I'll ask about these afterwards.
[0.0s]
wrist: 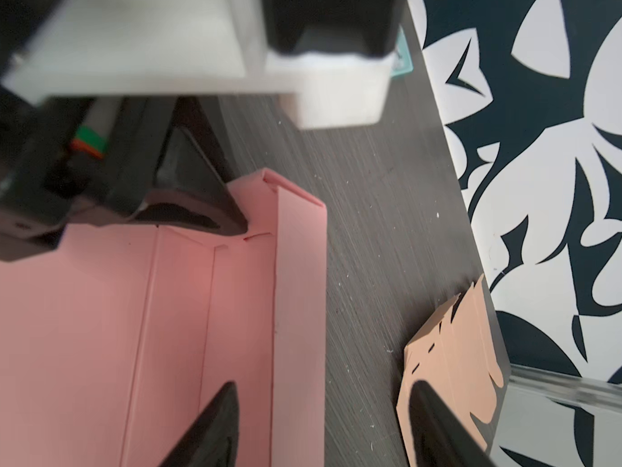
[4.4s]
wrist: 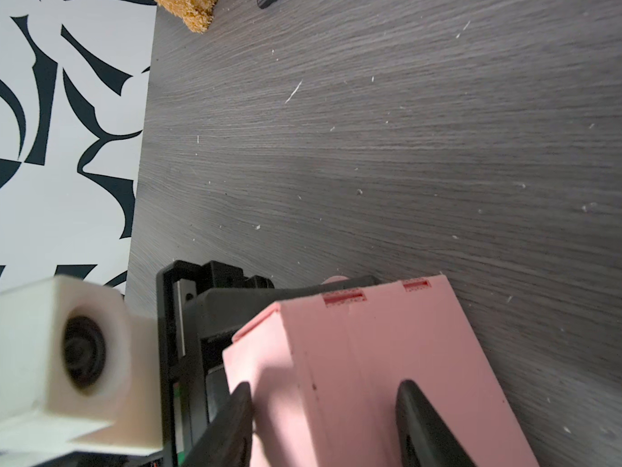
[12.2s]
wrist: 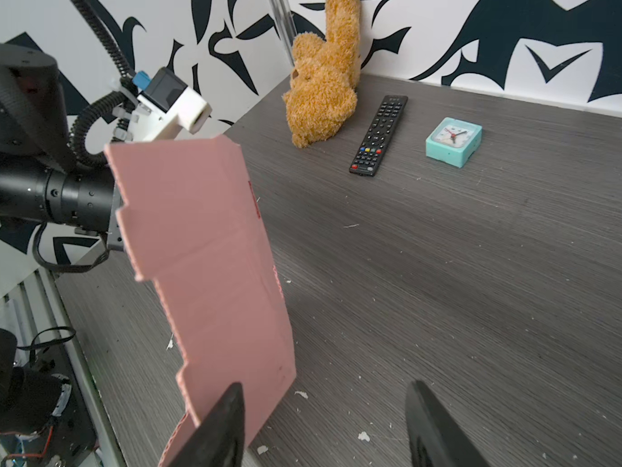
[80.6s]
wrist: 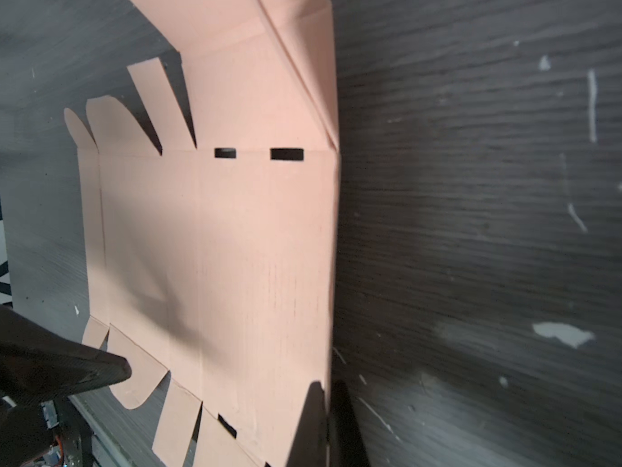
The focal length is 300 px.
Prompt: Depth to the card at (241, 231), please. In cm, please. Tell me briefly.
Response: 13.4 cm.

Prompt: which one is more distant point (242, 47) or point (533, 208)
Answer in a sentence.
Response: Point (242, 47) lies farther out.

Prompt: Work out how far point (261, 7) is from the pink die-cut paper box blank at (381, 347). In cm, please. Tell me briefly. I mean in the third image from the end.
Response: About 31.1 cm apart.

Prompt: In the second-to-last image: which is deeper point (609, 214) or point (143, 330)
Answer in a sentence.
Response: Point (143, 330) is further away.

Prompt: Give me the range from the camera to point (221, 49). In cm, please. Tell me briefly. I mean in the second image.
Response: Estimated at 35.5 cm.

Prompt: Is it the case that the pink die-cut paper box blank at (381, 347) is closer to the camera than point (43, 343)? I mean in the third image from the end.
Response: No.

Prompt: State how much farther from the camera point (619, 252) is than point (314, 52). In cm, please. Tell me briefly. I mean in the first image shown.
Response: About 38.4 cm further away.

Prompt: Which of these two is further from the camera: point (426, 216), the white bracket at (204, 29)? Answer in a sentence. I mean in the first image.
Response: Point (426, 216) is further.

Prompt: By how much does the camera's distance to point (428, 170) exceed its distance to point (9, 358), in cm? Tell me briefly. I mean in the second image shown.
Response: 9.8 cm farther.

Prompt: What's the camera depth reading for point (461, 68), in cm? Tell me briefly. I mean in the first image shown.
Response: Somewhere near 46.9 cm.

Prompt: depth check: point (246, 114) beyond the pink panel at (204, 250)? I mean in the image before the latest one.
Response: Yes.

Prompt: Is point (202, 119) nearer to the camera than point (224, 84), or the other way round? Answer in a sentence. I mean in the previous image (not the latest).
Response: That would be point (202, 119).

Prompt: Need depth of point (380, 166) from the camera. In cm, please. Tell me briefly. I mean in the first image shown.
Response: Approximately 35.9 cm.

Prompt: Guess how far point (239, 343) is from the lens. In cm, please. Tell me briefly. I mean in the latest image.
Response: About 14.7 cm from the camera.

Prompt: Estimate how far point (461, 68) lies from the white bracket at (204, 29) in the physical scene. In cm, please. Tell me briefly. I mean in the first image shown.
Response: Roughly 52.8 cm.

